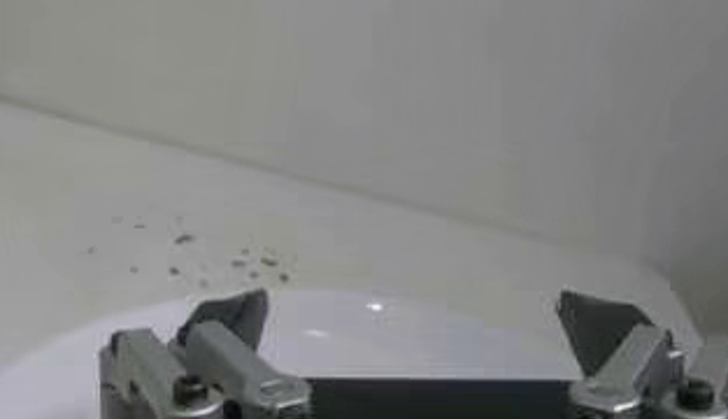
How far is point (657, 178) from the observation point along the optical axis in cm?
56.8

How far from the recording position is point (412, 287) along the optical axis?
0.48m

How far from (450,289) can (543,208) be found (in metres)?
0.14

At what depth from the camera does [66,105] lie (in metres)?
0.63

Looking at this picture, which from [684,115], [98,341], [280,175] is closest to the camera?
[98,341]

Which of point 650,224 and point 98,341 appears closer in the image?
point 98,341

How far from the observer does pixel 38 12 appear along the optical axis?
23.69 inches

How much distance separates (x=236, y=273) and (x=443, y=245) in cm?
16.7

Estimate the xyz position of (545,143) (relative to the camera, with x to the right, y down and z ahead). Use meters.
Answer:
(0.138, -0.051, 0.573)

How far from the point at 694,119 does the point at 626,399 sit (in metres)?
0.45

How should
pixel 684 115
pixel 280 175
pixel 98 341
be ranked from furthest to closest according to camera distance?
pixel 280 175, pixel 684 115, pixel 98 341

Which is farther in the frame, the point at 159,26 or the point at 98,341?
the point at 159,26

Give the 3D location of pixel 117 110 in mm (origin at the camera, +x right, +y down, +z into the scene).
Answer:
(-201, -81, 621)

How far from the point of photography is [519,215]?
59.6cm

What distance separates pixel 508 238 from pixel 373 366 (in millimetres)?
237

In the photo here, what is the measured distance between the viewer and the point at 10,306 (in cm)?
38.1

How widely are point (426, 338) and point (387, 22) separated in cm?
25.7

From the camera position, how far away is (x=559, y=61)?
54.8cm

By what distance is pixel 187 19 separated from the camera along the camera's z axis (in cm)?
58.4

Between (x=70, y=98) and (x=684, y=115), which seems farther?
(x=70, y=98)

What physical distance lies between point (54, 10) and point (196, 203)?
21.4 centimetres

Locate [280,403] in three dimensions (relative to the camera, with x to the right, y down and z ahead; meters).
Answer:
(-0.016, 0.036, 0.149)

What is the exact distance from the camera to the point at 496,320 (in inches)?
18.50
